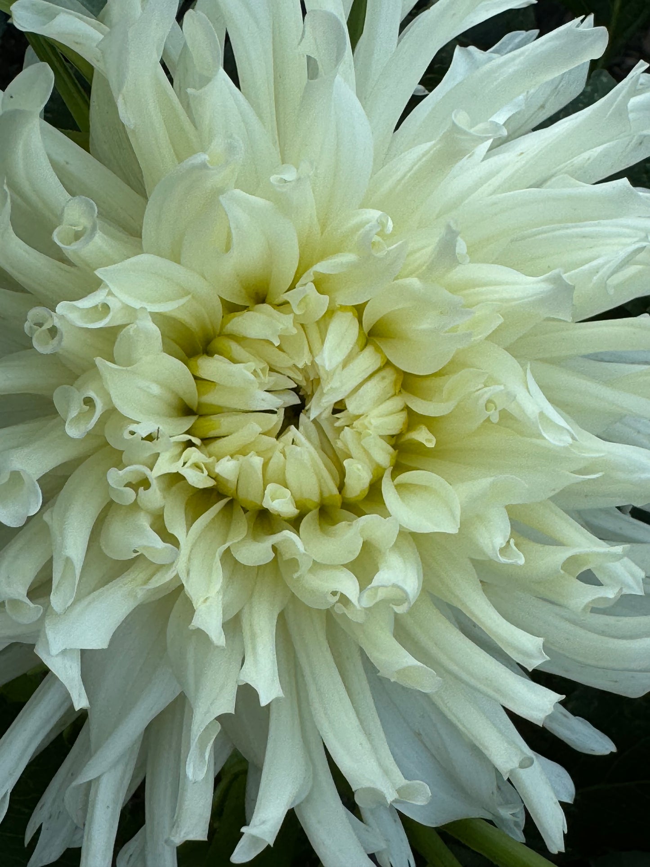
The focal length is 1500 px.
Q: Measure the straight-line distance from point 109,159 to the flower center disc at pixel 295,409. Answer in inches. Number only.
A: 2.9
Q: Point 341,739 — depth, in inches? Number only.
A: 13.4
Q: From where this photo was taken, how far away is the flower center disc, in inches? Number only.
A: 14.1
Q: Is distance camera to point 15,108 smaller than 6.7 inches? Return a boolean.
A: false
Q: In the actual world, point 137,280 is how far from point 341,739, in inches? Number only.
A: 4.5
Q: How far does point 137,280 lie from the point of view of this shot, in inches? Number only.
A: 12.9
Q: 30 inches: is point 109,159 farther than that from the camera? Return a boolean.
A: false
